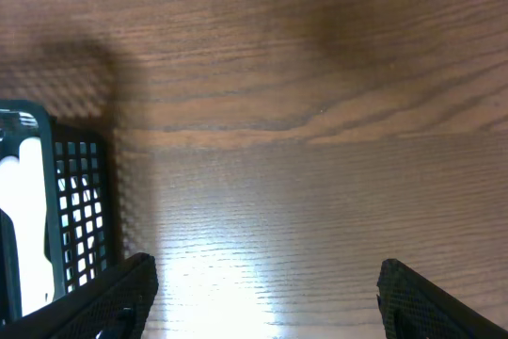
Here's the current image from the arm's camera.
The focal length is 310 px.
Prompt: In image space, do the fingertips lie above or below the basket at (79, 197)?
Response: Below.

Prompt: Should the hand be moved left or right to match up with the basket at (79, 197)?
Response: Left.

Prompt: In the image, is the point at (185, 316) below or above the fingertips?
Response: Below.

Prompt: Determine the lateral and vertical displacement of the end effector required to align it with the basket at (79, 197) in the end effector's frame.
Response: Left by 13.5 centimeters, then down by 3.9 centimeters.

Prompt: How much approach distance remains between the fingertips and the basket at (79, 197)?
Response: 11.8 centimeters.

